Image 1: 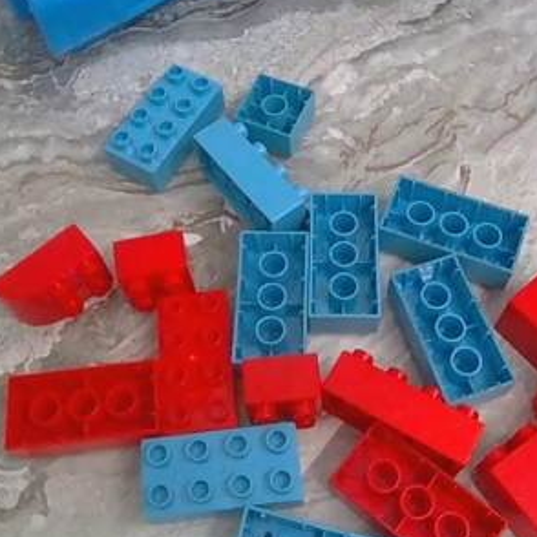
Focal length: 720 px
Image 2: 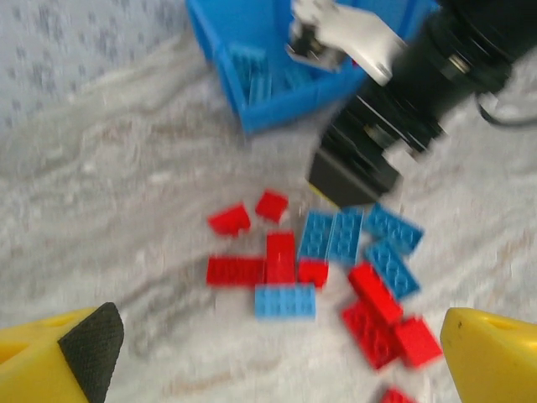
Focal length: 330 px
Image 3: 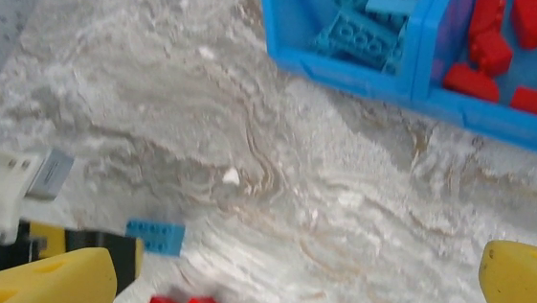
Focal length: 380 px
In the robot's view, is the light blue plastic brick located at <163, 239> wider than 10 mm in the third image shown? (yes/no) yes
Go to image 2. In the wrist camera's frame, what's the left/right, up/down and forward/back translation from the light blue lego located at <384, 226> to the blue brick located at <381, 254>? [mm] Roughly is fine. 9 mm to the left / 30 mm down / 15 mm back
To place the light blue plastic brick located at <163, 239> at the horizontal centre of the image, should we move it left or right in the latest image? right
